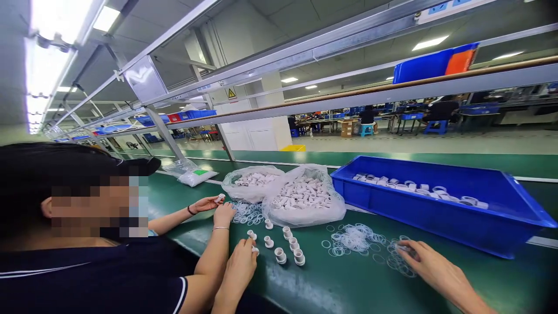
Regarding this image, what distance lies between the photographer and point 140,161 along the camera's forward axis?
379 millimetres

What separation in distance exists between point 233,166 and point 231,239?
122.0 centimetres

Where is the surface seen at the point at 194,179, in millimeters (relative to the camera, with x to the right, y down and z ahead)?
(-645, 210, 1006)

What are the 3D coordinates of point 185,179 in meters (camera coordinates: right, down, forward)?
(-0.715, 0.212, 1.008)

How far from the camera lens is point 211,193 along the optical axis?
1070mm

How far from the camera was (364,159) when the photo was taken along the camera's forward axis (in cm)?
78.8

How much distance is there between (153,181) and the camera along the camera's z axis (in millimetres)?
1133

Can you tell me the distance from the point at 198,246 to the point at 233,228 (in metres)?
0.13

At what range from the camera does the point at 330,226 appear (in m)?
0.50

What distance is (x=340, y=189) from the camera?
1.996 ft

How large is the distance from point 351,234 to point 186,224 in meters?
0.72

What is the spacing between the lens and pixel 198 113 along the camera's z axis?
81.8 cm

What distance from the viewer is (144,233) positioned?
417 mm

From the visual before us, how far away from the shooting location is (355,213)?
0.56 meters

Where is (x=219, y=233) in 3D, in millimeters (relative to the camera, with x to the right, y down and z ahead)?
(-219, 354, 484)
